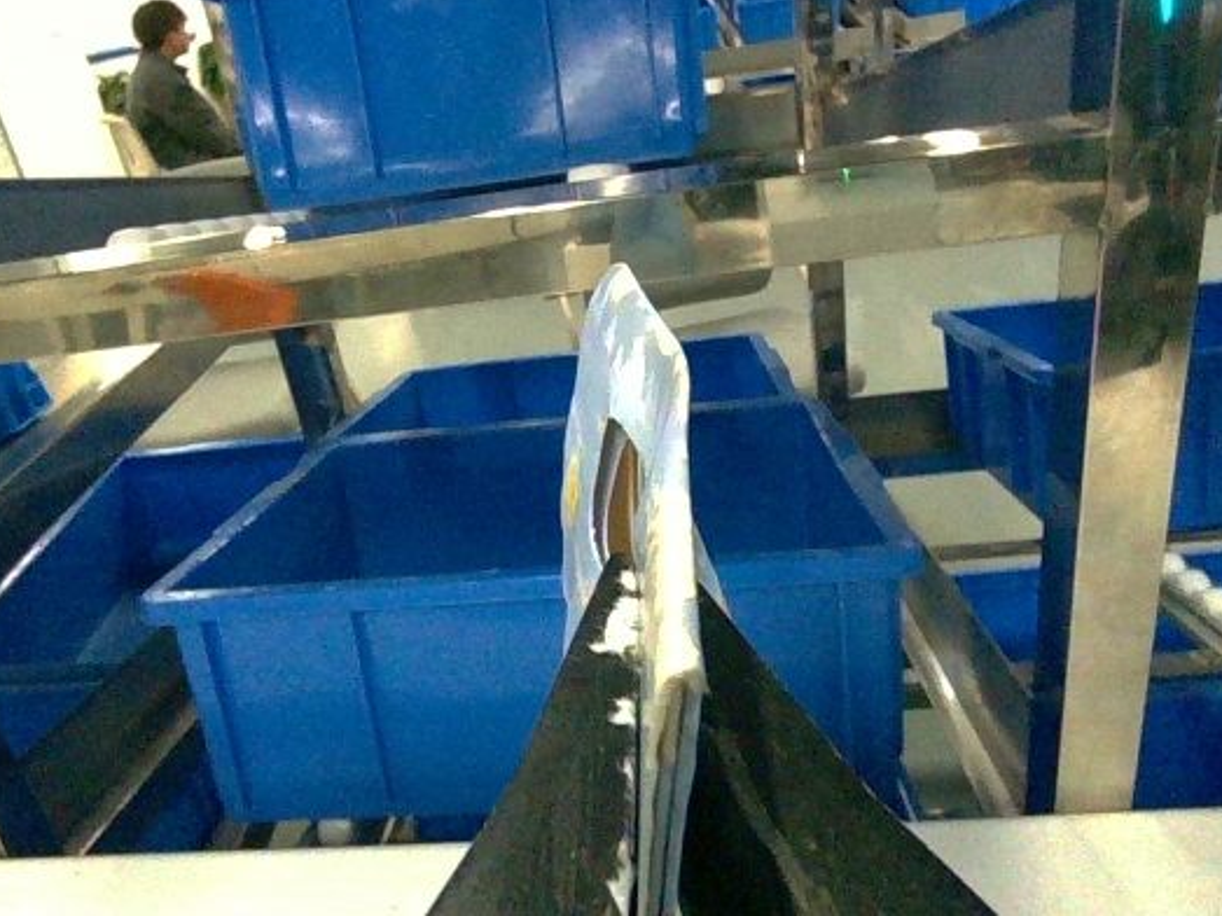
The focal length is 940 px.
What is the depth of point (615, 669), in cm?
7.6
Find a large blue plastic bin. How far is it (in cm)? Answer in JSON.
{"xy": [515, 45], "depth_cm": 64.0}
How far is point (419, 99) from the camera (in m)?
0.660
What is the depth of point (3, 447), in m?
0.806
